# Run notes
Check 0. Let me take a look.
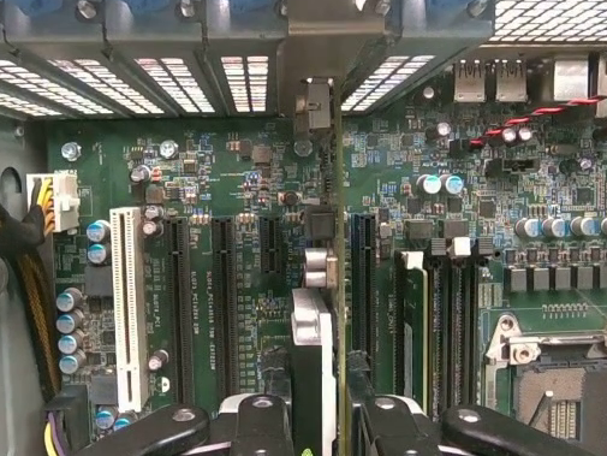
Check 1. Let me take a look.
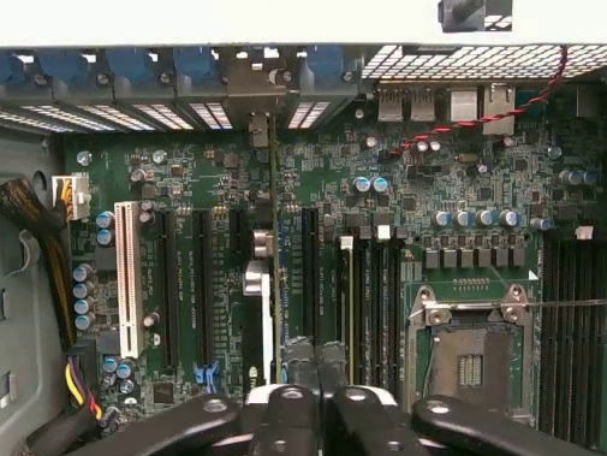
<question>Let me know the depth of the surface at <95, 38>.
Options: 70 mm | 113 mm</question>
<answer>113 mm</answer>
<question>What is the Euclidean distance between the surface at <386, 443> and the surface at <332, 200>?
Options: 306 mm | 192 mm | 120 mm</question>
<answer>192 mm</answer>
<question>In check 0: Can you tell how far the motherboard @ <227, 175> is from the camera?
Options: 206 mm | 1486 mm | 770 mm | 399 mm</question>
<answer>206 mm</answer>
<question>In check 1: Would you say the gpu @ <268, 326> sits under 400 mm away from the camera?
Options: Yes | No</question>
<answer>Yes</answer>
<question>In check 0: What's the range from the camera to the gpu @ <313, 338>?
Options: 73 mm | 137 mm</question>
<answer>137 mm</answer>
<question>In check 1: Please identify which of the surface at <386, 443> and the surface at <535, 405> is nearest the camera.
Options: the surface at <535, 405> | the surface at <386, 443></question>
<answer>the surface at <386, 443></answer>
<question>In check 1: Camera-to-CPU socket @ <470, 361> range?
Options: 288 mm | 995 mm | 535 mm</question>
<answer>288 mm</answer>
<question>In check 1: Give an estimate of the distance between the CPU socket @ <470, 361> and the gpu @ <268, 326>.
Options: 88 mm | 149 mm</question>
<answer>149 mm</answer>
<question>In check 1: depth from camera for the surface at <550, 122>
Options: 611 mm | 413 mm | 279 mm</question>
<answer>279 mm</answer>
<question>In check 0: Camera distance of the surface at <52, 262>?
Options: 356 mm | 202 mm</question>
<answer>202 mm</answer>
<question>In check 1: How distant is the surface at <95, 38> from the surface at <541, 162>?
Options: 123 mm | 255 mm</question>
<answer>255 mm</answer>
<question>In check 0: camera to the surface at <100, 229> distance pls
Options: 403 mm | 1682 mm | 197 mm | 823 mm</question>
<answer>197 mm</answer>
